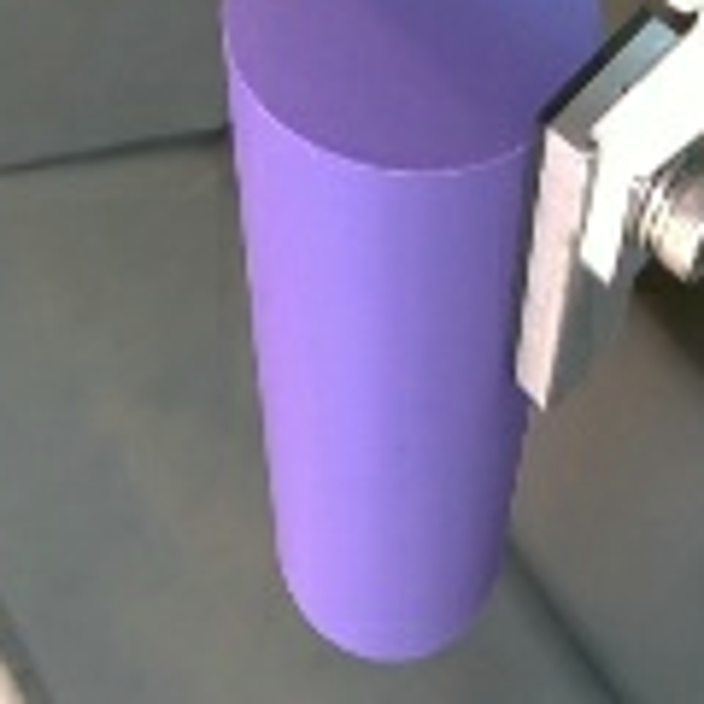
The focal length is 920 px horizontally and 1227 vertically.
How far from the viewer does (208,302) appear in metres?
0.492

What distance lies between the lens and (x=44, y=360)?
485 millimetres

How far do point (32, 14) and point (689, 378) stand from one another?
1.183ft

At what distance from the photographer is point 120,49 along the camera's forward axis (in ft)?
1.641

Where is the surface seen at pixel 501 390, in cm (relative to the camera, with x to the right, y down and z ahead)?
(2.3, 0.4, 13.8)

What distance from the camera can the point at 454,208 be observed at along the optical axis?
109 millimetres

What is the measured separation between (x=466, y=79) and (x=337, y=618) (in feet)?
0.299

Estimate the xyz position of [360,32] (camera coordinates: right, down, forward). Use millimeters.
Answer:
(1, -30, 117)

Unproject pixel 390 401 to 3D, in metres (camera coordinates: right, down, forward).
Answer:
(0.006, 0.005, 0.133)

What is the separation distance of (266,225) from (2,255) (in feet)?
1.393

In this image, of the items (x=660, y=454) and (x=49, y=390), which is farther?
(x=49, y=390)

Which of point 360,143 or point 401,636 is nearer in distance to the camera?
point 360,143

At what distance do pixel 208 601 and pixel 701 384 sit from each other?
23.7 cm

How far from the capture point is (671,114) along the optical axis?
97 millimetres

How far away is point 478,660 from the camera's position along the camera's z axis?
420mm

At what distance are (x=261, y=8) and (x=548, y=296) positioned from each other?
0.153 feet

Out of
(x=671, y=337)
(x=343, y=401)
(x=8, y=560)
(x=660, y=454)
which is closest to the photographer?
(x=343, y=401)

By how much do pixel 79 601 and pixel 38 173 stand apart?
0.633 feet

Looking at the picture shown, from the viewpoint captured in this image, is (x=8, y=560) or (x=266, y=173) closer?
(x=266, y=173)

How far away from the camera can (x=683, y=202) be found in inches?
4.09

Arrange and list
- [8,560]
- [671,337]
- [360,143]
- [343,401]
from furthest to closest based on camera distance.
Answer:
1. [8,560]
2. [671,337]
3. [343,401]
4. [360,143]

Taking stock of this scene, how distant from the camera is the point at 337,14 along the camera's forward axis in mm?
119

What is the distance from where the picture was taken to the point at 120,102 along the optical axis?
514 mm
